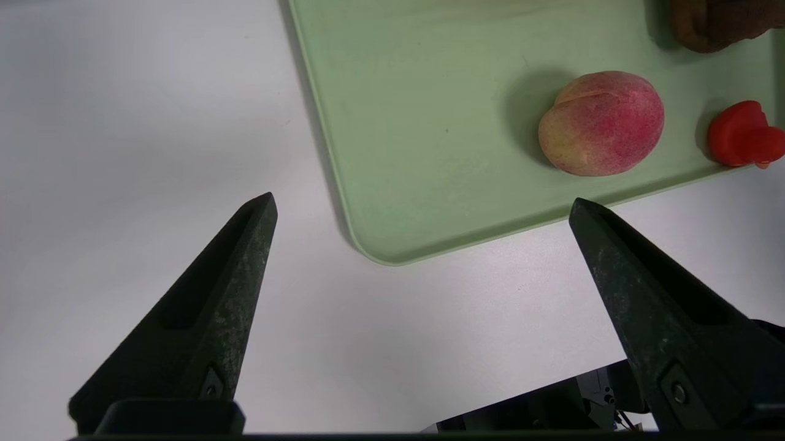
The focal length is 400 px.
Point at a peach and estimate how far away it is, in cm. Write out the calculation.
Pixel: (601, 126)
Edges: (601, 72), (601, 175)
Size in pixels = 175 − 72 = 103 px
True size ≈ 6.6 cm
Distance from the camera = focal length × true size / size in pixels = 400 × 6.6 / 103 = 25.6 cm
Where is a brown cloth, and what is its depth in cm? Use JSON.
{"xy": [712, 23], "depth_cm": 28.0}
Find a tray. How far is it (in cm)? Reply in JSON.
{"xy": [440, 74], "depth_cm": 28.8}
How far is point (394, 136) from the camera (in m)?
0.288
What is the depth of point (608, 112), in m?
0.236
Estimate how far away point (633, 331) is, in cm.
9.3
